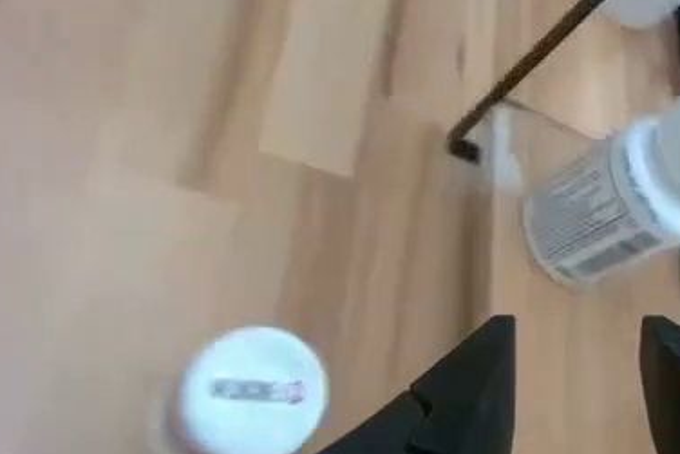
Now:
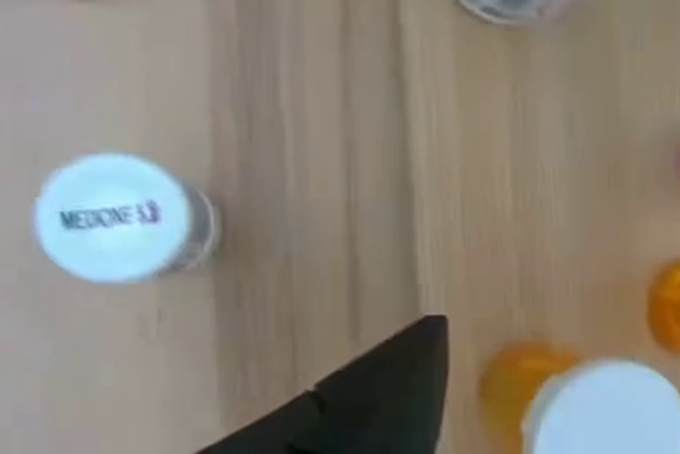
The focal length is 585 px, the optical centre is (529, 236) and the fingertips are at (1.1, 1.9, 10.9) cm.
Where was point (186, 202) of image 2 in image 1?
[326, 388]
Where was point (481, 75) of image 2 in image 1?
[547, 323]
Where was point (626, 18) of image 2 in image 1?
[643, 299]
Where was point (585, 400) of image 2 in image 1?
out of view
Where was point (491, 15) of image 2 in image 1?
[563, 277]
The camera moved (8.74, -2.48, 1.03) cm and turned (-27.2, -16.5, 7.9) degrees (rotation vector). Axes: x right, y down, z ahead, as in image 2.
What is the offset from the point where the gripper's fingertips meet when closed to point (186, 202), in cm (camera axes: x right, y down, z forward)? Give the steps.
Same point in image 1: (326, 388)
Lens distortion: small
Without the rotation = (326, 388) rotated by (27.2, 16.5, -7.9) degrees = (508, 117)
Shift in x = 508 − 186 = 322 px
Pixels from centre = 508 − 529 = -21 px
Depth = (focal length × move right − pixels from centre × move ahead) / shift = (585 × 8.74 − (-21) × 1.03) / 322 = (5112.9 − (-21.63)) / 322 = 5134.53 / 322 = 15.9 cm
Right of the camera = (x − centre x) × depth / focal length = (186 − 529) × 15.9 / 585 = -9.3 cm
Down from the camera = (y − centre y) × depth / focal length = (202 − 236) × 15.9 / 585 = -0.9 cm
Offset = (right, down, depth) − fingertips = (-9.3, -0.9, 15.9) − (1.1, 1.9, 10.9) = (-10.4, -2.8, 5.0) cm
Between the fingers? no
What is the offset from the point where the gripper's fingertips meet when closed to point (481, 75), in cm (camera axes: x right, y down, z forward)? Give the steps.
Same point in image 1: (547, 323)
Lens distortion: small
Without the rotation = (547, 323) rotated by (27.2, 16.5, -7.9) degrees = (723, 16)
Shift in x = 723 − 481 = 242 px
Pixels from centre = 723 − 529 = 194 px
Depth = (focal length × move right − pixels from centre × move ahead) / shift = (585 × 8.74 − 194 × 1.03) / 242 = (5112.9 − 199.82) / 242 = 4913.08 / 242 = 20.3 cm
Right of the camera = (x − centre x) × depth / focal length = (481 − 529) × 20.3 / 585 = -1.7 cm
Down from the camera = (y − centre y) × depth / focal length = (75 − 236) × 20.3 / 585 = -5.6 cm
Offset = (right, down, depth) − fingertips = (-1.7, -5.6, 20.3) − (1.1, 1.9, 10.9) = (-2.8, -7.5, 9.4) cm
Between the fingers? no
